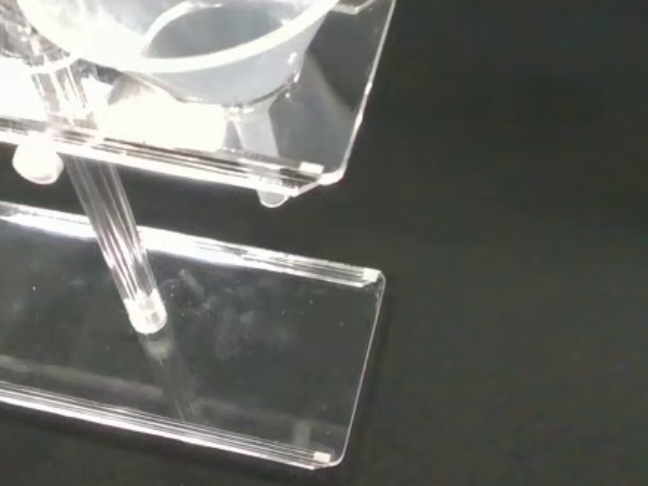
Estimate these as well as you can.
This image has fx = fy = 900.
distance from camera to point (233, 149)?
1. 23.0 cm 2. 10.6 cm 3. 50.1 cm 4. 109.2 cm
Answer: 1
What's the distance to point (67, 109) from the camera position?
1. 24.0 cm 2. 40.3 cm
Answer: 1
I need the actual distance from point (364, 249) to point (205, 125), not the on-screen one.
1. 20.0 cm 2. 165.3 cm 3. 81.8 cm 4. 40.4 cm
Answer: 1
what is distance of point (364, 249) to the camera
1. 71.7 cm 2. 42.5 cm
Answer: 2
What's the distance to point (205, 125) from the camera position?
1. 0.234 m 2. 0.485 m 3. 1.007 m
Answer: 1
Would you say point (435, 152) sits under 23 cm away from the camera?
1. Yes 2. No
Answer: 2
